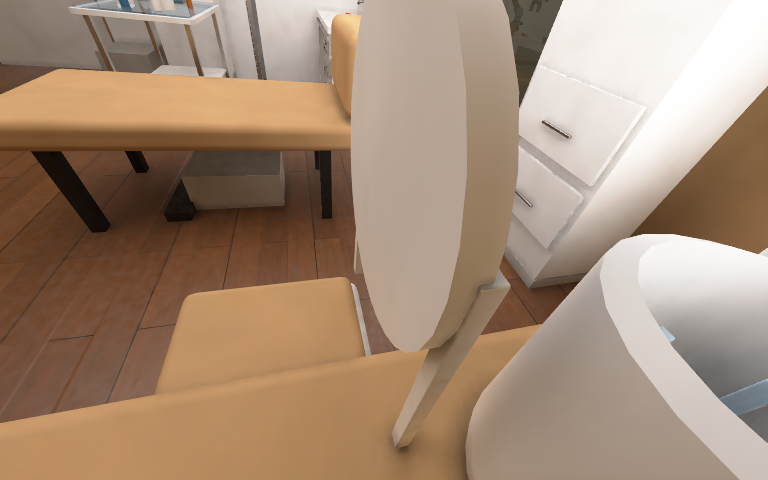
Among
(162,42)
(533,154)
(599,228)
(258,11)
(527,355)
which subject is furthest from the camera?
(258,11)

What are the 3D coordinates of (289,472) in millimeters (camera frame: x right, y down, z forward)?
(-129, 319, 392)

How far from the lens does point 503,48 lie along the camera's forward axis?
14.5cm

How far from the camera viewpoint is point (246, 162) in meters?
1.709

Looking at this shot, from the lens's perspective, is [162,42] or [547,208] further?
[162,42]

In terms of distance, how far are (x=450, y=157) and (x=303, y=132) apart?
1.315 metres

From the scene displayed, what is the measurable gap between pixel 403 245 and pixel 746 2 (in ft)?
4.010

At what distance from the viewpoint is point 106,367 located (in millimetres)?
1008

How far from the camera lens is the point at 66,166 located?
126.1cm

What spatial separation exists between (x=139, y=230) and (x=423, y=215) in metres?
1.853

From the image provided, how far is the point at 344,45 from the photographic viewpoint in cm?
123.8

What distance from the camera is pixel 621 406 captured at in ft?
0.588

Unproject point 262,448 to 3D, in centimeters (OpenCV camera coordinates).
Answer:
(-17.3, 29.7, 40.9)

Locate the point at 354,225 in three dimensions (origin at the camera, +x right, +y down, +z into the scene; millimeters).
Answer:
(-178, -88, 1731)

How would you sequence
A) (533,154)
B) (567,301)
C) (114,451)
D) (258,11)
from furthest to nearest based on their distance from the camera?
(258,11), (533,154), (114,451), (567,301)

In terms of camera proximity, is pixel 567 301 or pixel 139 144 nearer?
pixel 567 301

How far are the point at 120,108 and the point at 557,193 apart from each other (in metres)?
1.941

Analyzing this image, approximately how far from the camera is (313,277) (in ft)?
4.607

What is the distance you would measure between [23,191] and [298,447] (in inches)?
92.53

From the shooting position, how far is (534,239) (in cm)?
145.4

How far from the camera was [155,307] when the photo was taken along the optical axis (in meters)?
1.196

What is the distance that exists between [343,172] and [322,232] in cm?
70.8

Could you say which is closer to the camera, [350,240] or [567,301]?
[567,301]
